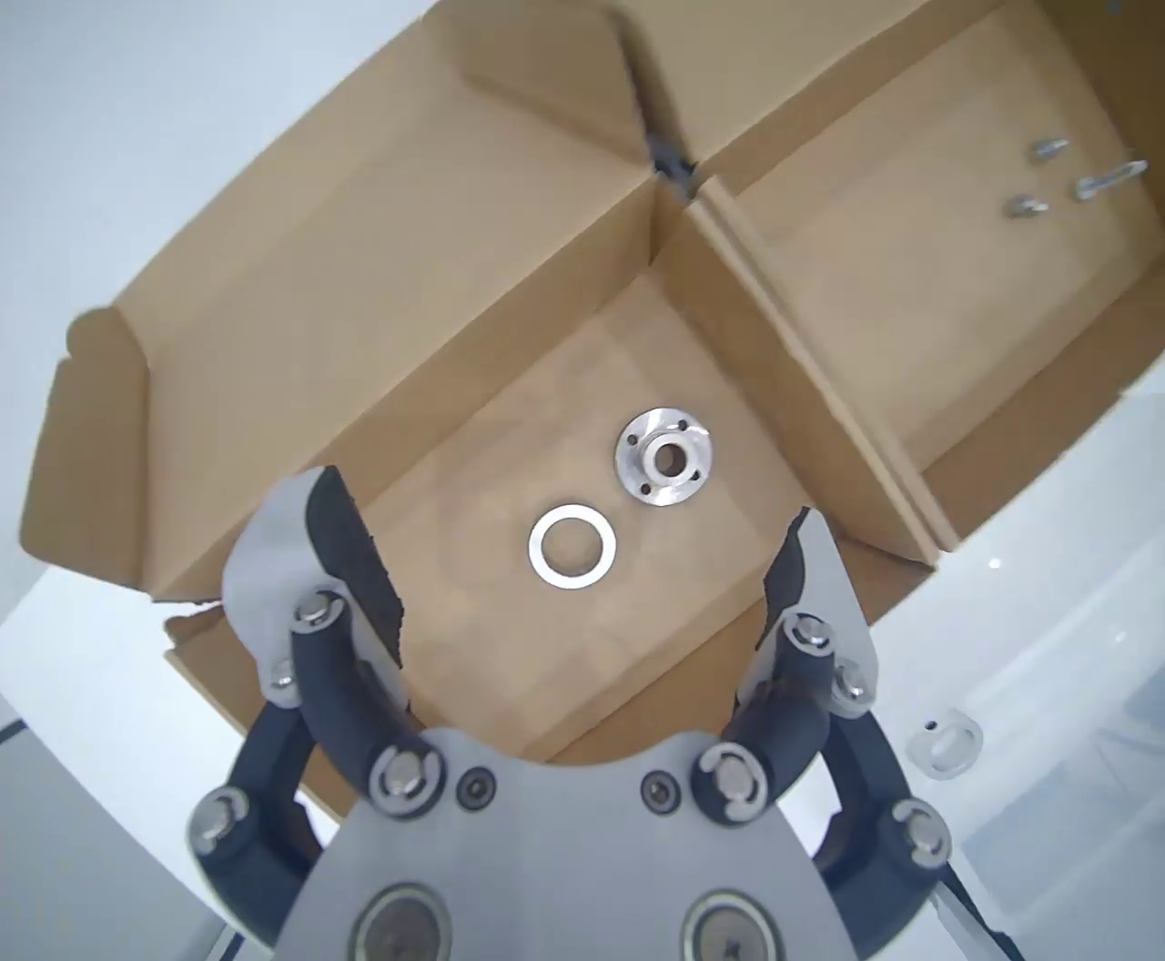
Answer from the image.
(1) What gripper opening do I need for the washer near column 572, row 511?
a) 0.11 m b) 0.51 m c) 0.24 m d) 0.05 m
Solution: d) 0.05 m
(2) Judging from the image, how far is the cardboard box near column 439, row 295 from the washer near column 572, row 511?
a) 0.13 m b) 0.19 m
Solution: a) 0.13 m
